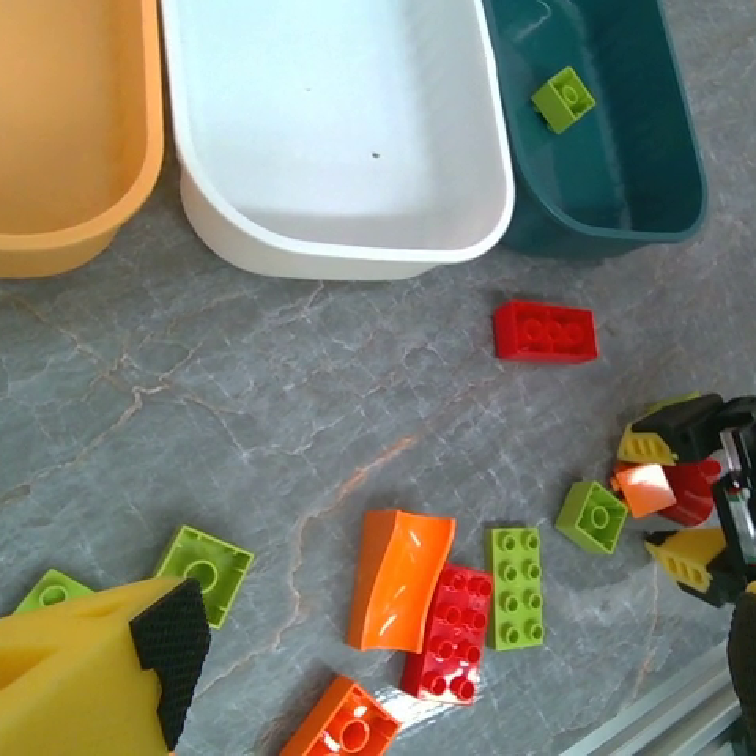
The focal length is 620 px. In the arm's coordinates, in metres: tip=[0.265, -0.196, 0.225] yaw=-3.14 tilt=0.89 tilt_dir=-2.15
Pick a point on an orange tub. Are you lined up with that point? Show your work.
Orange tub: pixel (63, 93)
Where the gripper would land if lowered vertically: (207, 569)
Error right in the picture ≈ -0.078 m
Error up in the picture ≈ 0.205 m
Picture right, in the arm's axes = (cos(yaw), sin(yaw)) = (cos(-3.14), sin(-3.14)) = (-1.000, -0.002)
Picture up, in the arm's axes = (-sin(yaw), cos(yaw)) = (0.002, -1.000)
Move = error right · picture right + error up · picture up = -0.078 · (-1.000, -0.002) + 0.205 · (0.002, -1.000) = (0.078, -0.205) m
Goal = tip + move = (0.265, -0.196) + (0.078, -0.205) = (0.343, -0.401) m
Length of the move = √(0.078² + (-0.205)²) = 0.219 m
Lined up (within 0.02 m)? 0.219 ≥ 0.02, so no
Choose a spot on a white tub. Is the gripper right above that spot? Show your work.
White tub: pixel (339, 133)
Where the gripper would land if lowered vertically: (207, 569)
Error right in the picture ≈ 0.051 m
Error up in the picture ≈ 0.234 m
Picture right, in the arm's axes = (cos(yaw), sin(yaw)) = (cos(-3.14), sin(-3.14)) = (-1.000, -0.002)
Picture up, in the arm's axes = (-sin(yaw), cos(yaw)) = (0.002, -1.000)
Move = error right · picture right + error up · picture up = 0.051 · (-1.000, -0.002) + 0.234 · (0.002, -1.000) = (-0.051, -0.234) m
Goal = tip + move = (0.265, -0.196) + (-0.051, -0.234) = (0.214, -0.430) m
Length of the move = √((-0.051)² + (-0.234)²) = 0.239 m
Lined up (within 0.02 m)? 0.239 ≥ 0.02, so no
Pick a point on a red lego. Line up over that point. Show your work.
Red lego: pixel (536, 331)
Where the gripper would land if lowered vertically: (207, 569)
Error right in the picture ≈ 0.175 m
Error up in the picture ≈ 0.134 m
Picture right, in the arm's axes = (cos(yaw), sin(yaw)) = (cos(-3.14), sin(-3.14)) = (-1.000, -0.002)
Picture up, in the arm's axes = (-sin(yaw), cos(yaw)) = (0.002, -1.000)
Move = error right · picture right + error up · picture up = 0.175 · (-1.000, -0.002) + 0.134 · (0.002, -1.000) = (-0.175, -0.134) m
Goal = tip + move = (0.265, -0.196) + (-0.175, -0.134) = (0.090, -0.330) m
Length of the move = √((-0.175)² + (-0.134)²) = 0.220 m
Lined up before the move (within 0.02 m)? 0.220 ≥ 0.02, so no
